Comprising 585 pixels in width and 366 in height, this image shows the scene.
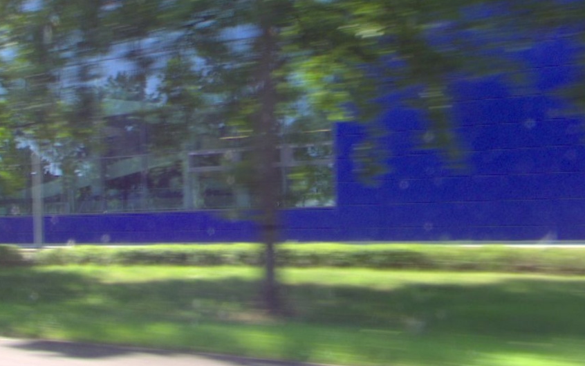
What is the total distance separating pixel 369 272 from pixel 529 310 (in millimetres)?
5830

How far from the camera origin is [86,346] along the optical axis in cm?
716

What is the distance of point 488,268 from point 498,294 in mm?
4100

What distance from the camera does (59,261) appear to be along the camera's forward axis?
67.9ft

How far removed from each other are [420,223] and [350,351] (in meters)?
25.3

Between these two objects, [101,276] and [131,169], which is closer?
[101,276]

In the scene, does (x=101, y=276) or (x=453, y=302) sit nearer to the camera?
(x=453, y=302)

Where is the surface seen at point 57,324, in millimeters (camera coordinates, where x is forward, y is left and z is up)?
(7954, 2899, -1675)

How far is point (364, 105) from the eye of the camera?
14.1 meters

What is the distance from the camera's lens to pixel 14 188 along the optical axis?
680 inches

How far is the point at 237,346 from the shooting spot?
6.83 meters

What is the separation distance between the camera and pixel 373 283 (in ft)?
48.6

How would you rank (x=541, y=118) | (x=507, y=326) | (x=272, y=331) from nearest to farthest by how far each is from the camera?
(x=272, y=331), (x=507, y=326), (x=541, y=118)

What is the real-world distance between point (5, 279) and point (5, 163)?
9.93 ft

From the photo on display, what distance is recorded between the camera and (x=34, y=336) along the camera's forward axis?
770 centimetres

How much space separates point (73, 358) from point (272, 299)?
414cm

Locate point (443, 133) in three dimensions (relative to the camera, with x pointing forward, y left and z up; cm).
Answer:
(1177, -239, 75)

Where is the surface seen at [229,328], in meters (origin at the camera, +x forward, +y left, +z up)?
(8.55, 0.80, -1.78)

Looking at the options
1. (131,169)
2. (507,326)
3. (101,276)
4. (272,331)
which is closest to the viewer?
(272,331)

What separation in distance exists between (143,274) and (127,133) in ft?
125

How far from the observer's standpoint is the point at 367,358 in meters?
6.36

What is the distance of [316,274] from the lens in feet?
53.9

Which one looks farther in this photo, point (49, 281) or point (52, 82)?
point (49, 281)
